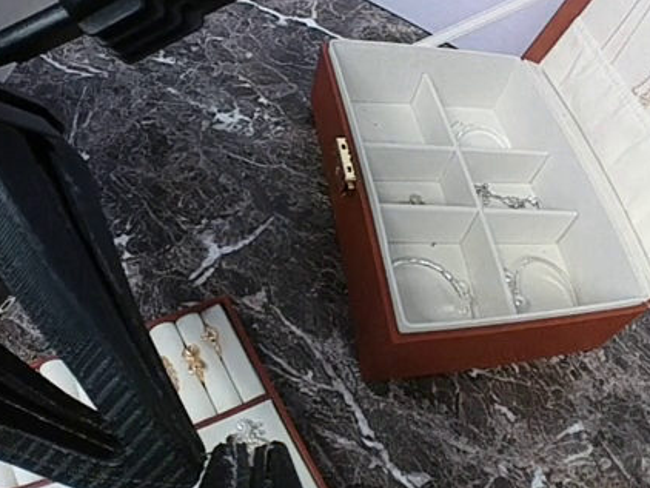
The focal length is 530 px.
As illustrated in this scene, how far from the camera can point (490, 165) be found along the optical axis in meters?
0.37

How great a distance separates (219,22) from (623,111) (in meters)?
0.35

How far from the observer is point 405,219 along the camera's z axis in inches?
12.66

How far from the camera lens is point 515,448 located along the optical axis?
281 millimetres

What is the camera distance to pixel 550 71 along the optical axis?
0.39 m

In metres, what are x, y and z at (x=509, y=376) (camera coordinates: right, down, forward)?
(0.114, 0.082, 0.307)

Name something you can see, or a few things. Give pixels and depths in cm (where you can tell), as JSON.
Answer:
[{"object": "stud", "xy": [250, 434]}, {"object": "open box", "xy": [478, 342], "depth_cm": 26.4}]

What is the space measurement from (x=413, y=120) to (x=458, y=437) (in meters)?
0.24

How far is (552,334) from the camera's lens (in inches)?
11.02

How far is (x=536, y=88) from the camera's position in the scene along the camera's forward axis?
1.256 ft

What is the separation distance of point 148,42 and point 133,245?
0.23 meters

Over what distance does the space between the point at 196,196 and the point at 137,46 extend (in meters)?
0.24

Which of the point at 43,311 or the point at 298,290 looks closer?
the point at 43,311

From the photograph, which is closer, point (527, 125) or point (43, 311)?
point (43, 311)

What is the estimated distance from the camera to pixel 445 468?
0.27 m

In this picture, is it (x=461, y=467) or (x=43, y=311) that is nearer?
(x=43, y=311)

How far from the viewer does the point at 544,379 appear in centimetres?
31.0

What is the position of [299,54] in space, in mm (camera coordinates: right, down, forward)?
(-20, -166, 445)
